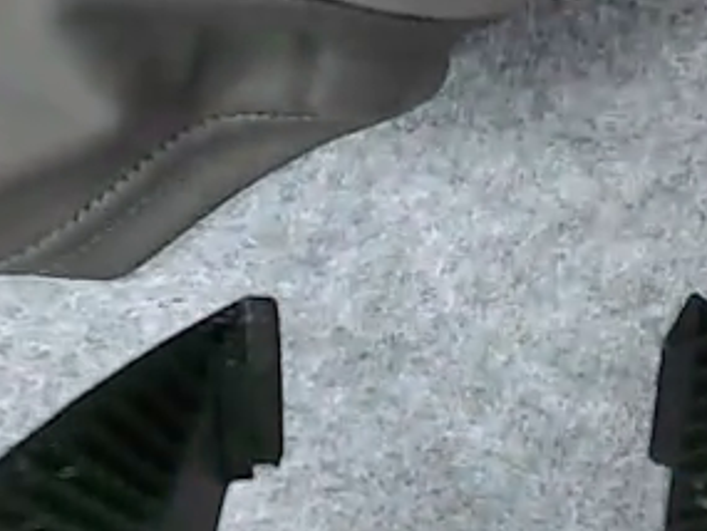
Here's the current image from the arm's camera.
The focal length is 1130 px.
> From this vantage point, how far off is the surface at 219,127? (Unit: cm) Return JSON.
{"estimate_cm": 16}
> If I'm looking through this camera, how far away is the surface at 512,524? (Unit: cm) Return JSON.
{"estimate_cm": 21}
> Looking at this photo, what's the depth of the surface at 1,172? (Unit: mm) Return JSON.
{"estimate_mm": 150}
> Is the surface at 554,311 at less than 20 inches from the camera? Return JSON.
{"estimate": true}
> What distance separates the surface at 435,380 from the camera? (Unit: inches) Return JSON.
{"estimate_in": 8}
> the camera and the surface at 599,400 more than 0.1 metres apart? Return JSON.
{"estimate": true}
